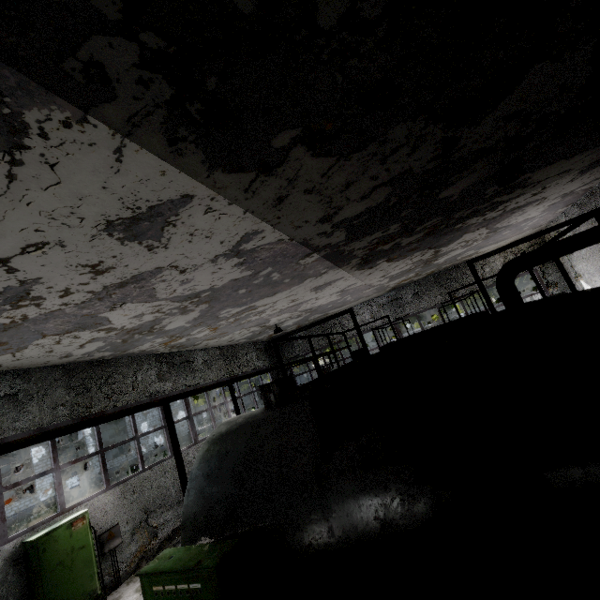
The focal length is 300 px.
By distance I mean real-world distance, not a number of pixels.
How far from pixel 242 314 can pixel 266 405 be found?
20.8ft

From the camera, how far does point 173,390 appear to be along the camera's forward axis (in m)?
13.3

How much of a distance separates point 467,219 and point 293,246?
248 inches

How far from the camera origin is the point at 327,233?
22.8ft

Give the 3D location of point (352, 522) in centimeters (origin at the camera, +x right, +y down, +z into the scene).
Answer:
(62, 265, 358)

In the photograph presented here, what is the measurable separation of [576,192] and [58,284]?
15867 millimetres

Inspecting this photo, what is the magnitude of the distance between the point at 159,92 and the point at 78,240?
2.62m

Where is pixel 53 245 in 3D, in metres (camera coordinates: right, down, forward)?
(-3.39, -0.75, 4.13)

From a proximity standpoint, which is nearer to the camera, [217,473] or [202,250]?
[217,473]

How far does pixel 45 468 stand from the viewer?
26.9 m

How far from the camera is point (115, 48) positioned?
88.5 inches

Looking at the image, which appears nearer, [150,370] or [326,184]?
[326,184]

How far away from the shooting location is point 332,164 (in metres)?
4.50

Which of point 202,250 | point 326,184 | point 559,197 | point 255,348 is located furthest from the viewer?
point 255,348

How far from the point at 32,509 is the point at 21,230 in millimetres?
29224

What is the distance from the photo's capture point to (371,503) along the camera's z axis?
140 inches

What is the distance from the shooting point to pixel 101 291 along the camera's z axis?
19.3 ft

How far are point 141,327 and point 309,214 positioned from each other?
641 centimetres

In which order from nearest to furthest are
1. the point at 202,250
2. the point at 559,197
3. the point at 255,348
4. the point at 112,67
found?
the point at 112,67
the point at 202,250
the point at 559,197
the point at 255,348

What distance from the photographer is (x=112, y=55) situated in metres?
2.29

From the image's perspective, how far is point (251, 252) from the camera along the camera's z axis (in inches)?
257

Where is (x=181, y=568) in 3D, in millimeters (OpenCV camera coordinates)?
(-1441, 3263, 3645)

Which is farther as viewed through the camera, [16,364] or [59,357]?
[59,357]
